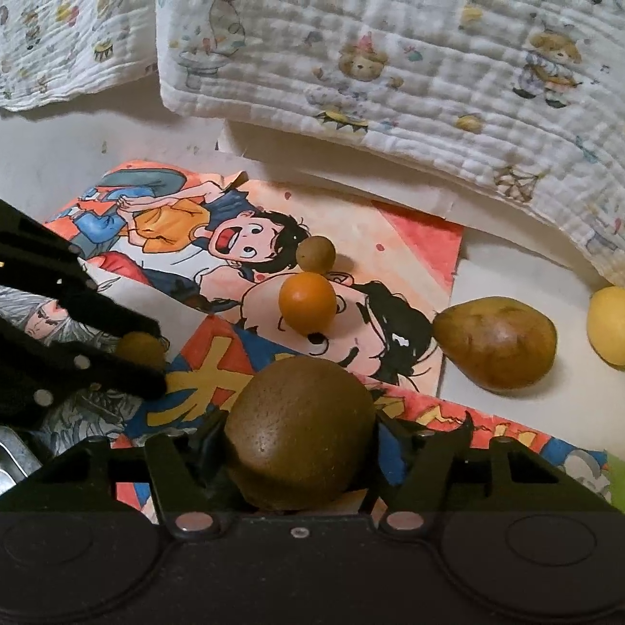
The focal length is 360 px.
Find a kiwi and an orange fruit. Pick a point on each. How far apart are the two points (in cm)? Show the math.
Kiwi: pixel (300, 426), depth ≈ 11.5 cm
Orange fruit: pixel (308, 298), depth ≈ 19.4 cm
Offset in the image plane ≈ 4.9 cm
Depth offset = 19.4 − 11.5 = 7.9 cm
Total distance = √(offset in the image plane² + depth offset²) = √(4.9² + 7.9²) = 9.3 cm
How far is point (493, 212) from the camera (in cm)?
22.8
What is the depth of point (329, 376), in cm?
12.9
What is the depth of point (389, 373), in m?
0.193
